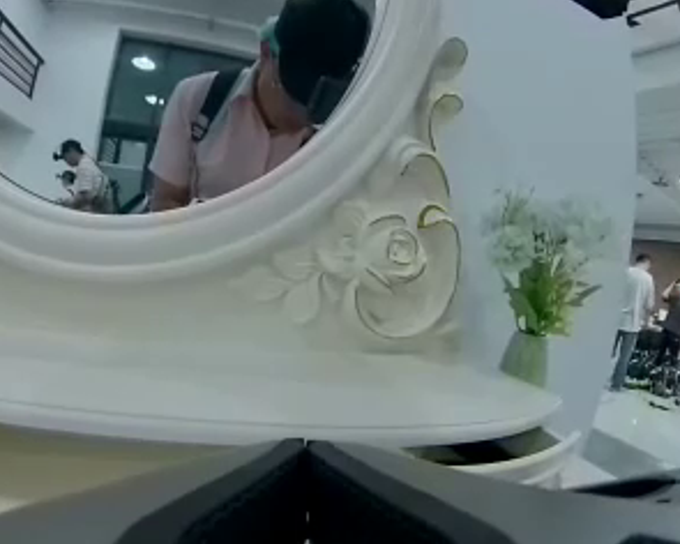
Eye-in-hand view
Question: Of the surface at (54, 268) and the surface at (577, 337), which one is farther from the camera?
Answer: the surface at (577, 337)

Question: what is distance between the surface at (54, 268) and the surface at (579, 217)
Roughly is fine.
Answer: 42 centimetres

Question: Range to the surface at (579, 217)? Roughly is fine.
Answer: 28 centimetres

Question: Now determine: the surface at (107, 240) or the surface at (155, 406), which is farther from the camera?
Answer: the surface at (107, 240)

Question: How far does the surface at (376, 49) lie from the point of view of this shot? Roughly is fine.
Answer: 29 centimetres

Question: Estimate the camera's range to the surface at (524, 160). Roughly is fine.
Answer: 43 centimetres

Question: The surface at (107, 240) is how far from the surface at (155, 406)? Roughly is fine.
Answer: 13 centimetres

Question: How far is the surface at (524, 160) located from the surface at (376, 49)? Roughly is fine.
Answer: 26 centimetres

